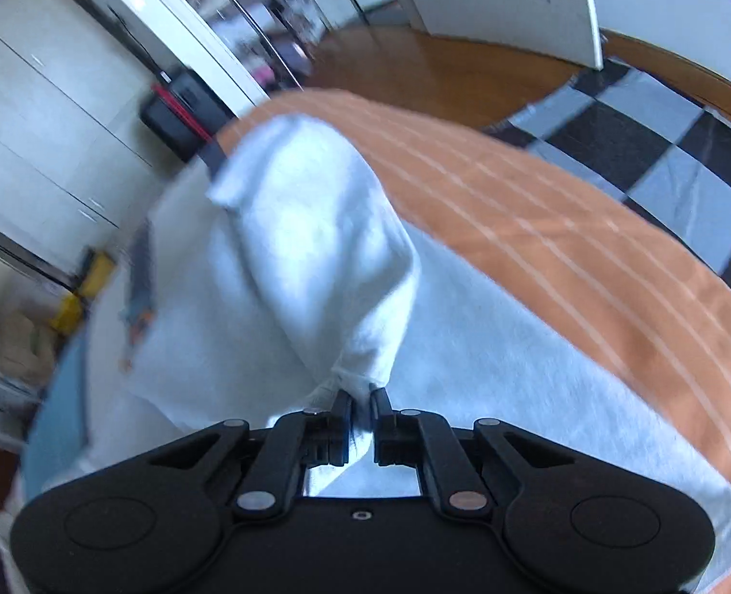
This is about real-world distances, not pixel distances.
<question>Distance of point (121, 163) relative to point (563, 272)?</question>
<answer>72.8 inches.</answer>
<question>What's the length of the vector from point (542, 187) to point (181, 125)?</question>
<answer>39.4 inches.</answer>
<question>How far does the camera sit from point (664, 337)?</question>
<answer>5.5 inches.</answer>
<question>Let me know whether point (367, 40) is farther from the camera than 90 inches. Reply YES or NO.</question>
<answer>NO.</answer>
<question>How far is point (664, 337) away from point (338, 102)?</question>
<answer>16.0 inches.</answer>
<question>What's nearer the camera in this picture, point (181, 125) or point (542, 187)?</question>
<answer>Point (542, 187).</answer>
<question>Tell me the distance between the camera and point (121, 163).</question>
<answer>53.2 inches.</answer>
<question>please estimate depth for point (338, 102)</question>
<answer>15.5 inches.</answer>
